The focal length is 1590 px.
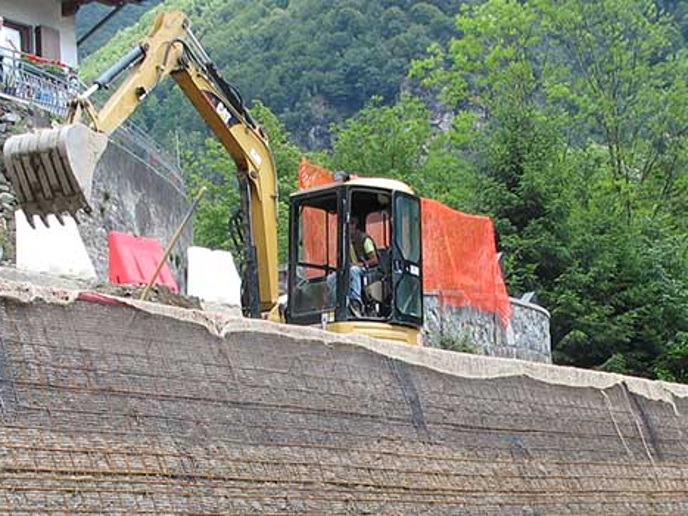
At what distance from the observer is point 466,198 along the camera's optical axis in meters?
29.2

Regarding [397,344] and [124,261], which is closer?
[397,344]

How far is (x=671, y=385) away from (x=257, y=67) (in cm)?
5212

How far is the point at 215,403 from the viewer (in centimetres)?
754

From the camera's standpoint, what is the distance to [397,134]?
117 ft

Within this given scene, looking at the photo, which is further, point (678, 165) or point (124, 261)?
point (678, 165)

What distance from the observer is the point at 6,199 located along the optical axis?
1805cm

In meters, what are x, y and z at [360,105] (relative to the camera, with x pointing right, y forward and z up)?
(0.67, 65.22, 6.26)

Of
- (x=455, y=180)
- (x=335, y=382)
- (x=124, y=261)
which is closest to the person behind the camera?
(x=335, y=382)

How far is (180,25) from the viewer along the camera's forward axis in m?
13.0

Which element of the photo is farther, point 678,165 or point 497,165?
point 678,165

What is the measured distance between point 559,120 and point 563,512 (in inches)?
940

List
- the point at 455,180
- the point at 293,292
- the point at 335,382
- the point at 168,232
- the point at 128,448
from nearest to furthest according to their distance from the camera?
the point at 128,448 < the point at 335,382 < the point at 293,292 < the point at 168,232 < the point at 455,180

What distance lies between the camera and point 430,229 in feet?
63.7

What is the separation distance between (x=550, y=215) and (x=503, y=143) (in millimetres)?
1537

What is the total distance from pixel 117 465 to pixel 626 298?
1867cm

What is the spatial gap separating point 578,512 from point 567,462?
378 millimetres

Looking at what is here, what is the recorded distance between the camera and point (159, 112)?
197ft

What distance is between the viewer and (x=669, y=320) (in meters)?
24.6

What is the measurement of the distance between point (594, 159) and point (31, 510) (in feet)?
95.0

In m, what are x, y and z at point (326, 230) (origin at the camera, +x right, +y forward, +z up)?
(-0.14, 12.52, 0.21)

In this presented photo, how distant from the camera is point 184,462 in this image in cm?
716

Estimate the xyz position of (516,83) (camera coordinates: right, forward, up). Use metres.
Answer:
(4.03, 36.93, 4.08)
